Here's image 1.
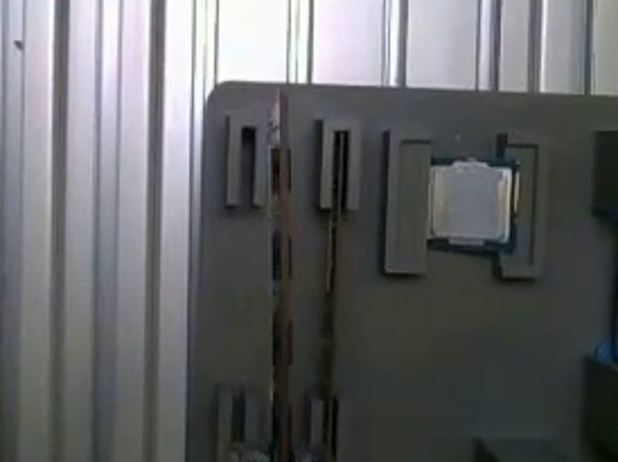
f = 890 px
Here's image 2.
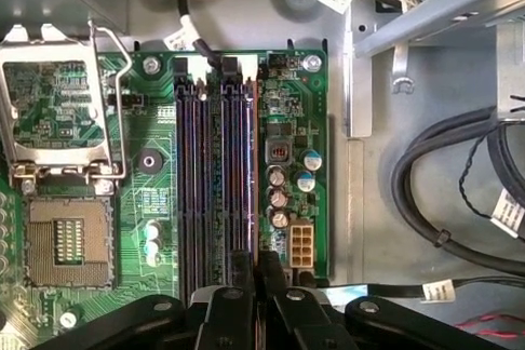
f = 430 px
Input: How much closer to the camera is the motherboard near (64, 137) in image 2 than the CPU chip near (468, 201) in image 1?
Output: 6.3 inches
